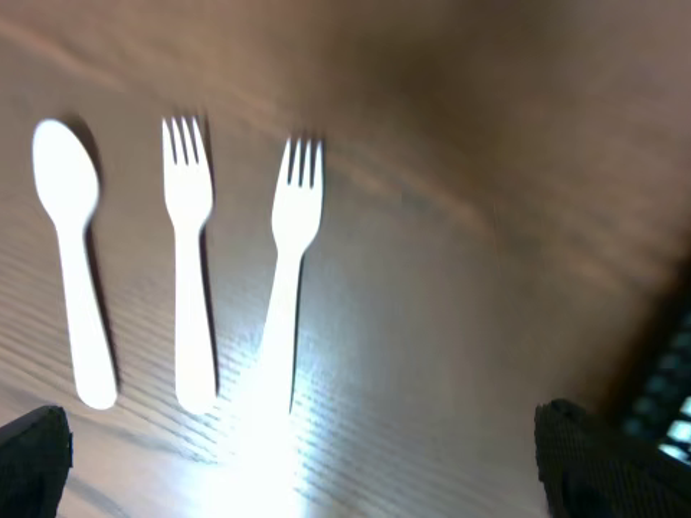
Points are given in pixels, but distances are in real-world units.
* **Euclidean distance point (446, 30) to point (549, 315):** 15.8 centimeters.
* **point (458, 426) camera range:** 26.4 centimeters.
* **range to point (549, 315):** 25.7 centimeters.
* **estimated depth of point (451, 262):** 25.4 centimeters.
